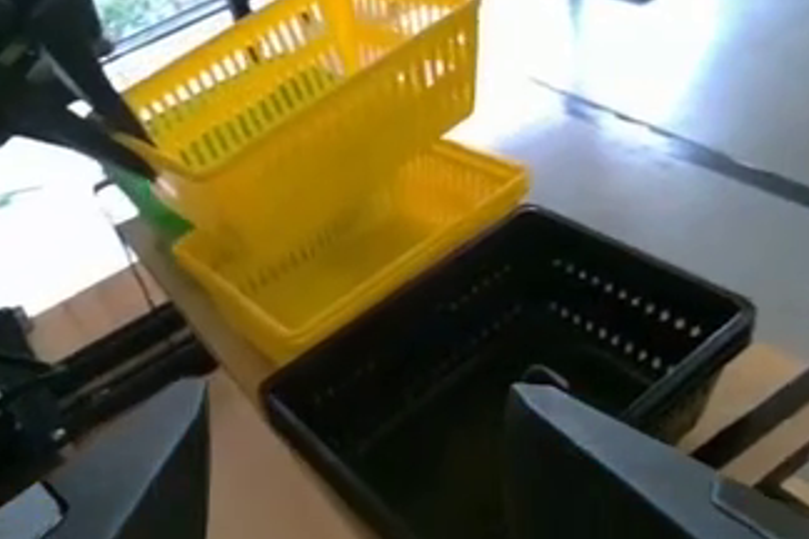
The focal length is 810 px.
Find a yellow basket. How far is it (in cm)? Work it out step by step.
Location: (295, 123)
Opposite edges: (164, 196), (478, 2)
Size in pixels = sqrt((478 - 164)^2 + (196 - 2)^2) = 369 px
Real size ≈ 16.5 cm
Distance from the camera = focal length * real size / size in pixels = 810 * 16.5 / 369 = 36.2 cm
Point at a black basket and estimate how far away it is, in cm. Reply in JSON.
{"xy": [550, 308], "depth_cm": 38.3}
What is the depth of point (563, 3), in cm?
331.2
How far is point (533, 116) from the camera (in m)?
2.669
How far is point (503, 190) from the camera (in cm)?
40.5
